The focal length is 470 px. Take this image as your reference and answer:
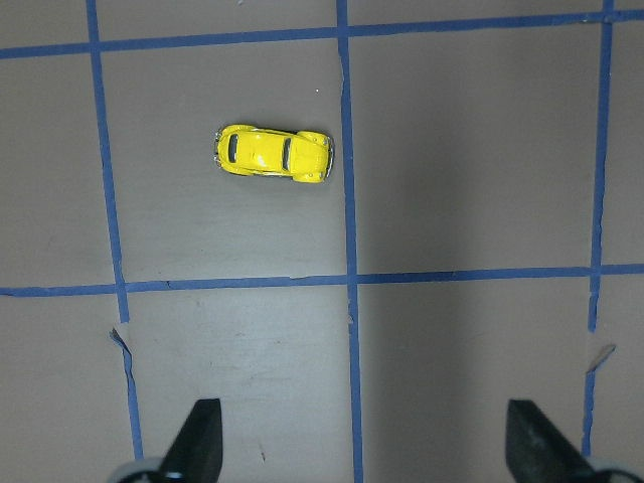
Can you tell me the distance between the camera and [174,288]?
1.584 ft

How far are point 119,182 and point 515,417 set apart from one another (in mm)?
438

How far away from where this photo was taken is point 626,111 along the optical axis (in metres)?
0.439

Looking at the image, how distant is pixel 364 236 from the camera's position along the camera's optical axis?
0.467 m

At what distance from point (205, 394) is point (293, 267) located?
17.0 centimetres

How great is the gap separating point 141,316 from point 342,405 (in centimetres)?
23.2

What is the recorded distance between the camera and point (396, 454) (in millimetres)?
501

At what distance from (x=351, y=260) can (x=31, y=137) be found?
0.344 metres

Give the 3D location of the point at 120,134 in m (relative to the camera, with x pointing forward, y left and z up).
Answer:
(0.461, 0.204, 0.105)

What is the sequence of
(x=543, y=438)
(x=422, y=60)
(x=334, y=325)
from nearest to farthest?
(x=543, y=438)
(x=422, y=60)
(x=334, y=325)

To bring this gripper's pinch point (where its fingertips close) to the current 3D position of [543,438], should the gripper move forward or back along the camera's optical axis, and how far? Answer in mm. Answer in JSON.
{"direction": "back", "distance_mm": 39}

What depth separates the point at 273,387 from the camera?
495 mm

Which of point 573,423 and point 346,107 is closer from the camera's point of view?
point 346,107

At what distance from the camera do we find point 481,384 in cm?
48.6

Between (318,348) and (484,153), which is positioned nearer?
(484,153)

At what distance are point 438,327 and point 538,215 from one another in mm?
149

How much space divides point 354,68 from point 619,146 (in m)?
0.264

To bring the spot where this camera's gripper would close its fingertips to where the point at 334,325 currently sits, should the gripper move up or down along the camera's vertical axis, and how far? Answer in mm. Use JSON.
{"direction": "down", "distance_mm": 29}

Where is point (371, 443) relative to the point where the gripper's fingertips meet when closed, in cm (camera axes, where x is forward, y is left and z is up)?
(34.0, -3.7, -15.9)

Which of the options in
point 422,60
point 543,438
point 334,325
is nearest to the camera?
point 543,438

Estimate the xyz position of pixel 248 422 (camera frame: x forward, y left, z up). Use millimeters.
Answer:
(502, 85, -196)

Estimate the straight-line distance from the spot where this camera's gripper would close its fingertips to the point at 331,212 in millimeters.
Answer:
317

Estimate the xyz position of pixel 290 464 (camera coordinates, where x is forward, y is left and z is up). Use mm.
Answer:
(508, 39, -244)

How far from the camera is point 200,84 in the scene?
0.451 metres

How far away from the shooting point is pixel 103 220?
0.475m

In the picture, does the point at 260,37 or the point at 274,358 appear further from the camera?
the point at 274,358

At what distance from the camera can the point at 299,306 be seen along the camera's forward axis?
48.1 centimetres
